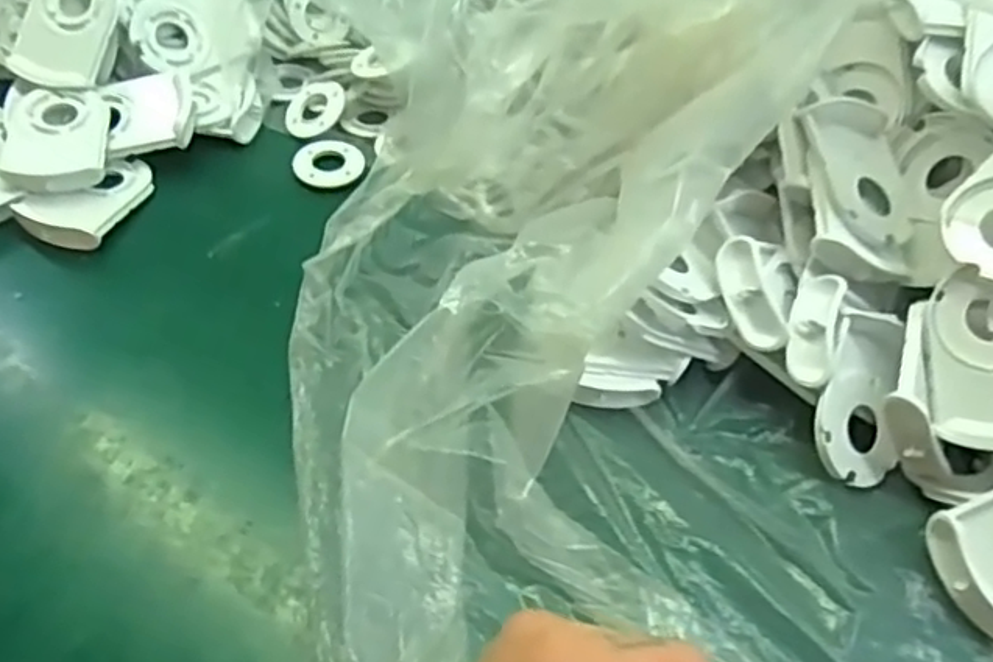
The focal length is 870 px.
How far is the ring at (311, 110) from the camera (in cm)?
58.2
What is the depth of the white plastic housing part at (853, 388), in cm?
41.3
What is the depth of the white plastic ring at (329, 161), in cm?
55.7
